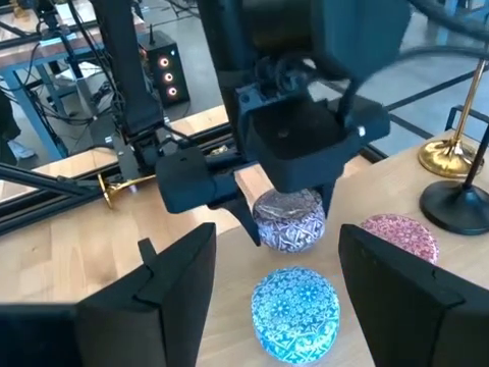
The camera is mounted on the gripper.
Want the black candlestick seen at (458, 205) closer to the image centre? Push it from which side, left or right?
right
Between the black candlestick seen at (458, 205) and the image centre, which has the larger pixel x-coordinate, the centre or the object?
the object
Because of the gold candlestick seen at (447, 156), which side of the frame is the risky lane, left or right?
right
